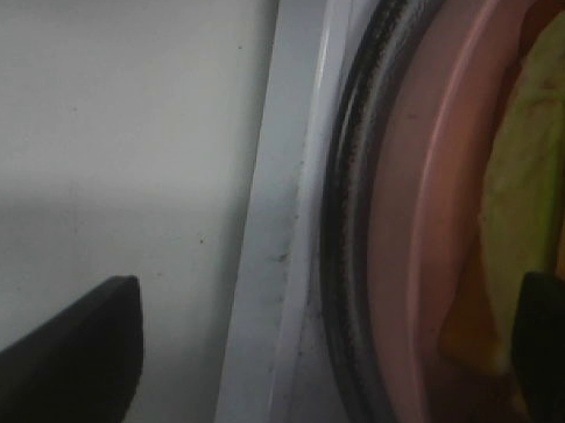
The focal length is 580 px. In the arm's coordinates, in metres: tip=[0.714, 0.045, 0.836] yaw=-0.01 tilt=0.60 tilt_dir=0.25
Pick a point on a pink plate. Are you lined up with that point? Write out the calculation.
Pink plate: pixel (454, 415)
Where the gripper would land if lowered straight down: (174, 210)
Offset right in the picture ≈ 0.062 m
Offset up in the picture ≈ -0.058 m
Picture right, in the arm's axes = (cos(yaw), sin(yaw)) = (cos(-0.01), sin(-0.01)) = (1.000, -0.010)
Picture up, in the arm's axes = (-sin(yaw), cos(yaw)) = (0.010, 1.000)
Move = offset right * picture right + offset up * picture up = 0.062 * (1.000, -0.010) + (-0.058) * (0.010, 1.000) = (0.061, -0.059) m
New position = tip + move = (0.714, 0.045) + (0.061, -0.059) = (0.775, -0.014) m
Length of the move = sqrt(0.061^2 + (-0.059)^2) = 0.085 m
Lined up (within 0.02 m)? 0.085 >= 0.02, so no
